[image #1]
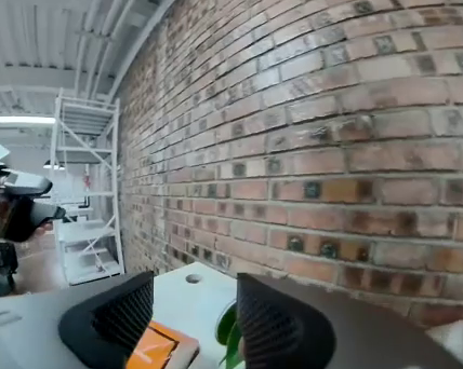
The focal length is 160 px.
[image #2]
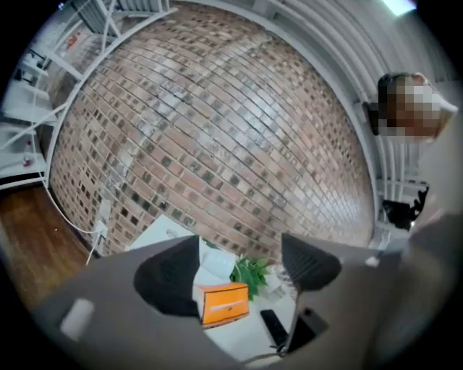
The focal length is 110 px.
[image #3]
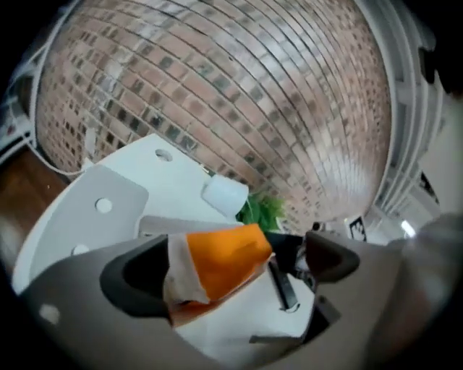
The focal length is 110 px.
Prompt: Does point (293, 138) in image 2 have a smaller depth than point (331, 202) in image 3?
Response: Yes

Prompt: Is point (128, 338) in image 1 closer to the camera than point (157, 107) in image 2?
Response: Yes

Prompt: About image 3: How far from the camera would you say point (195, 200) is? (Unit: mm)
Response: 291 mm

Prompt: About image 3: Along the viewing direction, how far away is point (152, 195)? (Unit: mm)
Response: 198 mm

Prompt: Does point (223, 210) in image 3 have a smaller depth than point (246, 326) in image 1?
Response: No

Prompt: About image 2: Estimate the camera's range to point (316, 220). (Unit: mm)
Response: 689 mm

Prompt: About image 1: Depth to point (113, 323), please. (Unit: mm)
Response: 42 mm

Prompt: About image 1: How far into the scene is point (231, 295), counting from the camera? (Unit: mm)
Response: 390 mm

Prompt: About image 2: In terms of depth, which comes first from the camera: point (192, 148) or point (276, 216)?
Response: Point (192, 148)

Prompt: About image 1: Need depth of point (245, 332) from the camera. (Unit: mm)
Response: 73 mm

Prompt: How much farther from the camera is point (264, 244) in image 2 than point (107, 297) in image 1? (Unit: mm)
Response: 554 mm

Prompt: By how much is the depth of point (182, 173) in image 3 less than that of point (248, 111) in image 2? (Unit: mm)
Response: 177 mm

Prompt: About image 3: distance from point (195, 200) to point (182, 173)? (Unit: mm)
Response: 96 mm

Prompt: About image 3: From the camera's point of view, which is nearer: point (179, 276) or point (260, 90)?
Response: Point (179, 276)

